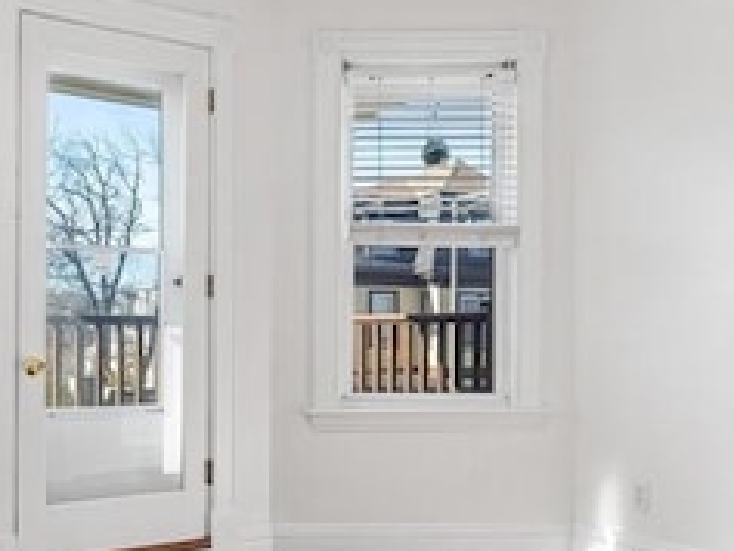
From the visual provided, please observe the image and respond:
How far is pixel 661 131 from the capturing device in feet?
13.4

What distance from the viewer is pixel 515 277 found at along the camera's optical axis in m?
4.37

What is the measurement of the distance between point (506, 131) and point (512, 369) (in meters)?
1.02

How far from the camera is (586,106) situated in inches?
171

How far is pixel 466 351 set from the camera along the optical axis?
4.39 m

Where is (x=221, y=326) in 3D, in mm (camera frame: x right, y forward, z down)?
(-599, 3963, 211)

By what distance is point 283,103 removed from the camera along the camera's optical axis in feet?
13.8

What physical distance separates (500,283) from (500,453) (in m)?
0.74

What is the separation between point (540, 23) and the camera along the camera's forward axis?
4390mm

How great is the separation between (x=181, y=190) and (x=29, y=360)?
36.3 inches

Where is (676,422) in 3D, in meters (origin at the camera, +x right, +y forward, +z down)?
(1.17, 3.96, 0.58)

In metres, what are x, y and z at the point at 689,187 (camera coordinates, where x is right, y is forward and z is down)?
(1.20, 3.98, -0.32)

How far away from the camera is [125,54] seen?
3.77m

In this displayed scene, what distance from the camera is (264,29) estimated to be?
420 cm

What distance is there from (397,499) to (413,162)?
146cm

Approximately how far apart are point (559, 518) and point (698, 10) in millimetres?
2097

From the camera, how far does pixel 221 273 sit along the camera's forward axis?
157 inches

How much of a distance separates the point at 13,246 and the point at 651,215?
2467mm
